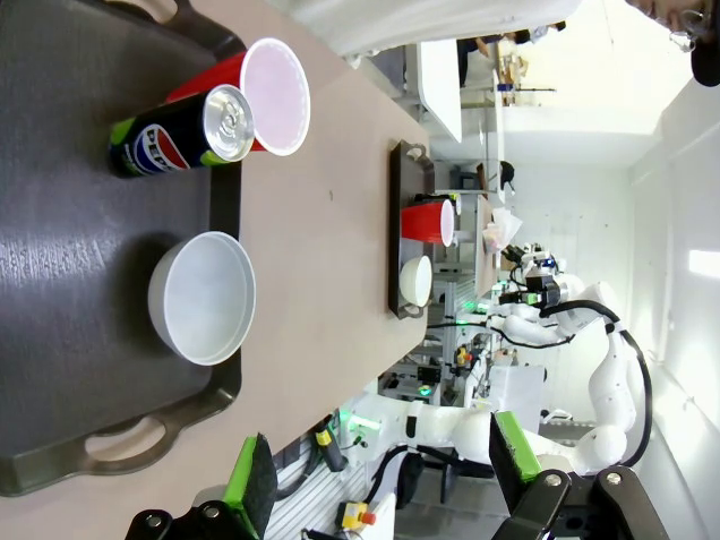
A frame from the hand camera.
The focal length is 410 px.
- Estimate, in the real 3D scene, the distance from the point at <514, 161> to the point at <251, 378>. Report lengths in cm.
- The Euclidean distance from the point at <514, 161> to the point at <251, 378> measures 456.2 cm.
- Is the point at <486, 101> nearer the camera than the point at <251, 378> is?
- no
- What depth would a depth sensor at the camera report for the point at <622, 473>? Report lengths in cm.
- From the look of it, the point at <622, 473> is 8.6 cm from the camera.
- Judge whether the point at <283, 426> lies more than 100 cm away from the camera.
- no
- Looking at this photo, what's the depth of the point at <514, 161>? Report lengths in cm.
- The point at <514, 161> sits 437.7 cm from the camera.
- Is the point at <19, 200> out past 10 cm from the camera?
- yes
